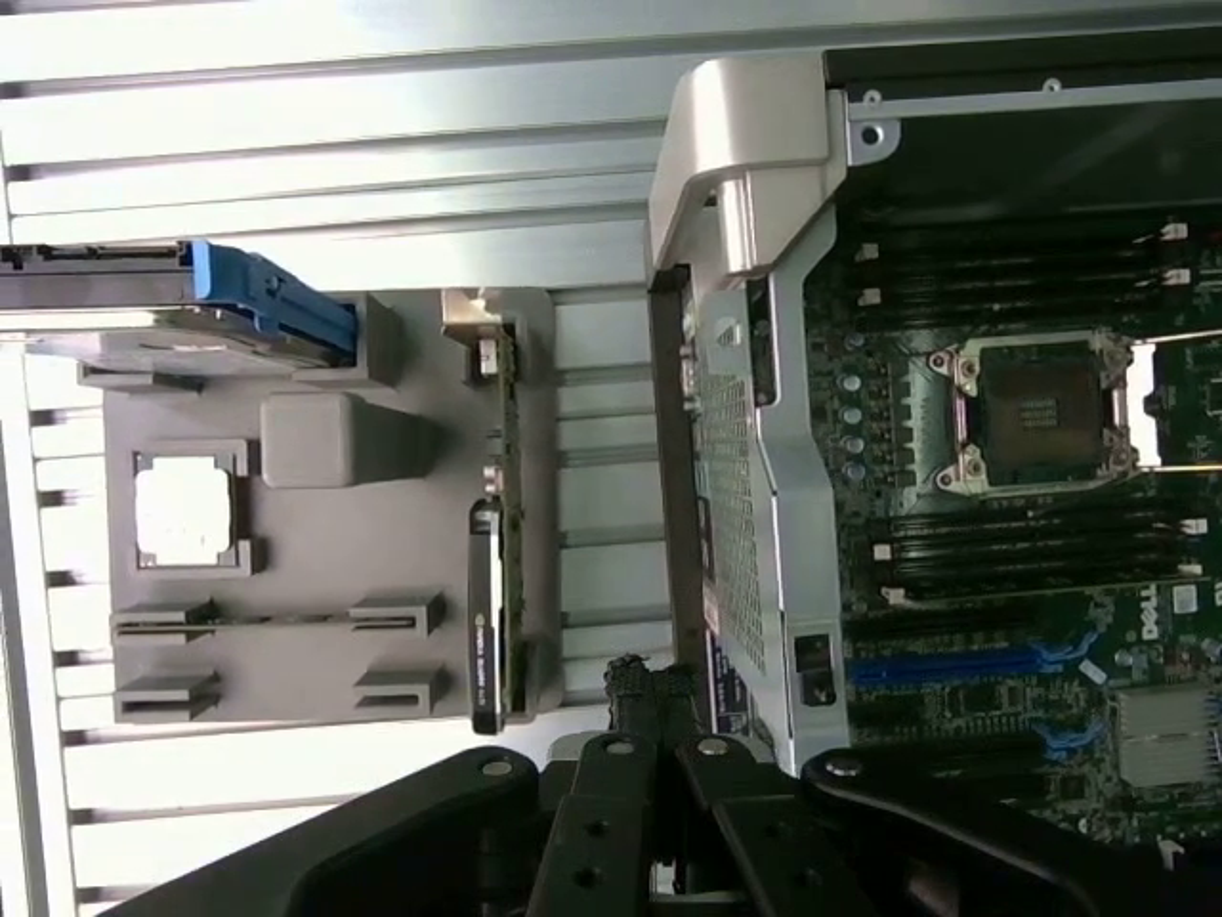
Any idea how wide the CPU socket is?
Around 8.2 cm, I'd say.
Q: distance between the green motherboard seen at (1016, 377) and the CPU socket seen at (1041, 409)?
Roughly 2.0 cm.
